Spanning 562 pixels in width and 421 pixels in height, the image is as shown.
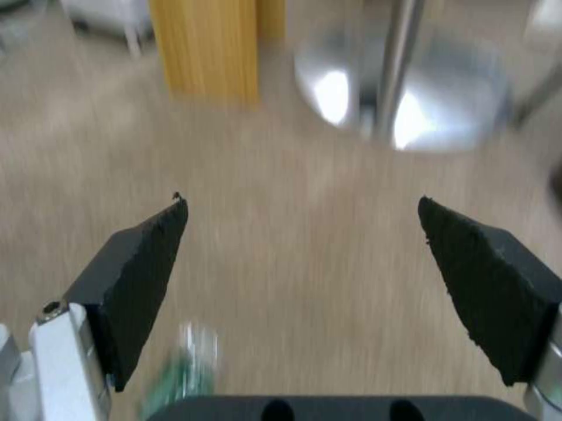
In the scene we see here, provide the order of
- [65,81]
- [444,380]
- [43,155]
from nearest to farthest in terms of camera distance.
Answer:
1. [444,380]
2. [43,155]
3. [65,81]

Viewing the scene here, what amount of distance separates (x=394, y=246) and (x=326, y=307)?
0.416ft

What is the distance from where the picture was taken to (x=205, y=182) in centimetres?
49.0

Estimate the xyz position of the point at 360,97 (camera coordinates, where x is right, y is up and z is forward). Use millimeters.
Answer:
(172, 183, 618)

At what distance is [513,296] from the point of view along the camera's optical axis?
77 millimetres

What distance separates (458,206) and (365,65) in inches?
14.72

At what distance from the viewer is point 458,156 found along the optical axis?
1.692 ft

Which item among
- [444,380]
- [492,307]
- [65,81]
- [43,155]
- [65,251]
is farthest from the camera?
[65,81]

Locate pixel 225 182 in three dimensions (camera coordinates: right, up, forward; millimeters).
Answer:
(-96, 34, 489)

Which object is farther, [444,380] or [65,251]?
[65,251]

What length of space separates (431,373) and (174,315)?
30.1 centimetres

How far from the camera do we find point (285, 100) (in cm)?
63.6

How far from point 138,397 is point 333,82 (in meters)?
0.58

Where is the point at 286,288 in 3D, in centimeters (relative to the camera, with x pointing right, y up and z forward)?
(0.7, -7.7, 37.1)

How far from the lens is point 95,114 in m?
0.62

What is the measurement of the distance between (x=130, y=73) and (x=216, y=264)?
1.799 feet

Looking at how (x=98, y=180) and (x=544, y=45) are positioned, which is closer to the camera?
(x=98, y=180)

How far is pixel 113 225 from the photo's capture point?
0.44 m

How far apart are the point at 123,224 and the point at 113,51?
0.56 meters

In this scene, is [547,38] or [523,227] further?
[547,38]

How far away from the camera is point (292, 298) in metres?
0.36

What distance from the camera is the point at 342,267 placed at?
0.39 meters

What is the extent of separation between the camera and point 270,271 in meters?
0.39
